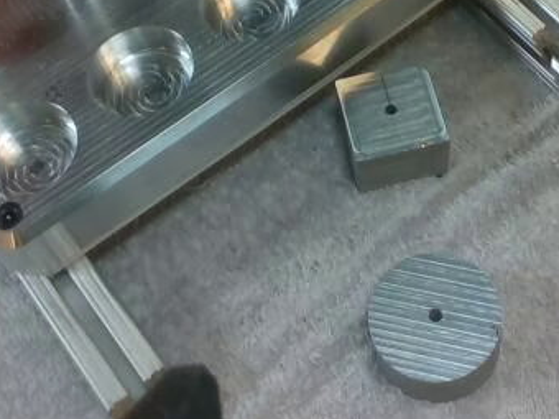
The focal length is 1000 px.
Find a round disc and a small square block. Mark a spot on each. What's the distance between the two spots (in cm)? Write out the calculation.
Round disc: pixel (434, 313), depth ≈ 36.7 cm
Small square block: pixel (398, 138), depth ≈ 40.2 cm
Difference in the image plane ≈ 6.5 cm
Depth difference = 40.2 - 36.7 = 3.5 cm
Distance = sqrt(difference in the image plane^2 + depth difference^2) = sqrt(6.5^2 + 3.5^2) = 7.4 cm
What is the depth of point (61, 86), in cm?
39.0
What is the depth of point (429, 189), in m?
0.422
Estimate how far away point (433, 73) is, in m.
0.451
